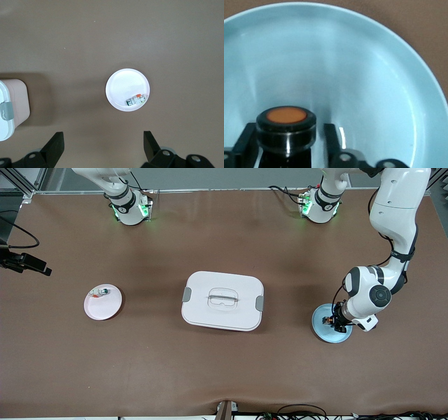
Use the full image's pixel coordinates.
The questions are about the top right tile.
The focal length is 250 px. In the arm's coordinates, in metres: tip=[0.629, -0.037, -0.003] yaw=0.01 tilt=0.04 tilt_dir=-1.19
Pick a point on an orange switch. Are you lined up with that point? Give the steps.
Orange switch: at (286, 152)
Going straight down, the gripper lands at: (290, 145)
Gap right in the image ≈ 0.000 m
Gap up in the image ≈ 0.015 m (as if seen from straight overhead; perspective puts the point's pixel below the landing spot)
Image right, in the arm's axes = (cos(yaw), sin(yaw)) = (cos(0.01), sin(0.01)) = (1.000, 0.010)
Image up, in the arm's axes = (-sin(yaw), cos(yaw)) = (-0.010, 1.000)
Move = gap right · image right + gap up · image up = 0.000 · (1.000, 0.010) + 0.015 · (-0.010, 1.000) = (0.000, 0.015) m
New position = tip + move = (0.629, -0.037) + (0.000, 0.015) = (0.629, -0.022) m
Distance to move = √(0.000² + 0.015²) = 0.015 m
Lined up (within 0.02 m)? 0.015 < 0.02, so yes
